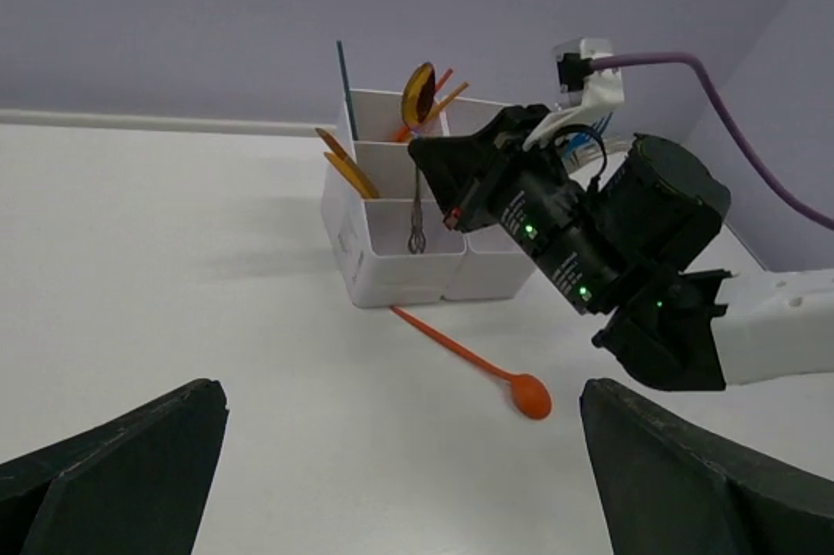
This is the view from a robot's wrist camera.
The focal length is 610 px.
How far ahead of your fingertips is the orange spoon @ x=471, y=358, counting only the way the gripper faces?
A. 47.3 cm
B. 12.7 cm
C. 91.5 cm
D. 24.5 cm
D
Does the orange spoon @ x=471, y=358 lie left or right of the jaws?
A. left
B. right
B
